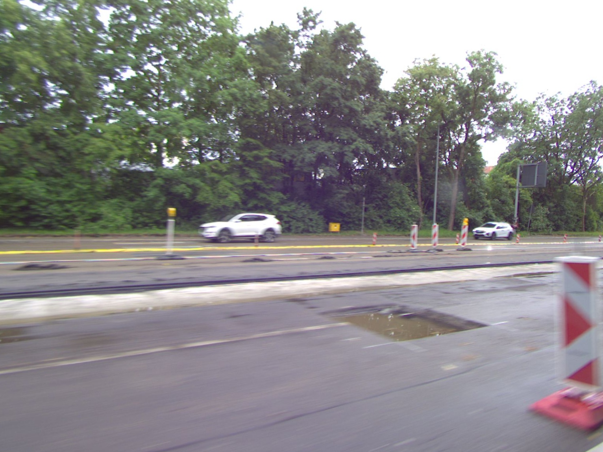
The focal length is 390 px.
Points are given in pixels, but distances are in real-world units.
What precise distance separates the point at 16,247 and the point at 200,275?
989 cm

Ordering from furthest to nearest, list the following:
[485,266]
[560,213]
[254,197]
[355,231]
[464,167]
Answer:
[560,213] → [464,167] → [355,231] → [254,197] → [485,266]

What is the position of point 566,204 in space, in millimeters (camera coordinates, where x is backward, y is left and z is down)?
(-50464, -34403, -2624)

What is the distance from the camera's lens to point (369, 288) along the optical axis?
885cm

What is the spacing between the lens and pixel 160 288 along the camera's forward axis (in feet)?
26.1

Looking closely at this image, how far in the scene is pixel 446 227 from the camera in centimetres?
3646

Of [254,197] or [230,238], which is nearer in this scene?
[230,238]

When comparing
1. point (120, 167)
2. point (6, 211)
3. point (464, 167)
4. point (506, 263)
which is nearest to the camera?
point (506, 263)

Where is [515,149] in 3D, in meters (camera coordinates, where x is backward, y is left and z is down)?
(-50.83, -27.99, -9.57)

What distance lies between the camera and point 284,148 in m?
27.9

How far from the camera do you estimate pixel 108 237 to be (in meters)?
19.9

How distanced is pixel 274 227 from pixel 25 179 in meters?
13.0

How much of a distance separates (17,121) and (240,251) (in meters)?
17.2

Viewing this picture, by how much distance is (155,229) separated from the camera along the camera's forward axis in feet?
73.7

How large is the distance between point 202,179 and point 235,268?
631 inches

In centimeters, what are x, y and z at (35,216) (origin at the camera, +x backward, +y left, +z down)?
(-2019, 1390, -48)

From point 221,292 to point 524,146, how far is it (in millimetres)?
53255

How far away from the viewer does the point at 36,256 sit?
1198cm

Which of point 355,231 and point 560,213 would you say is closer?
point 355,231

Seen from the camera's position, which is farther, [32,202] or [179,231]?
[179,231]

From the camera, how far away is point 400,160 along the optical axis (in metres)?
40.1

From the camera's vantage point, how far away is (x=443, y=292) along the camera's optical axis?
8.58m

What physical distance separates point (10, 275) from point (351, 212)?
85.9 feet
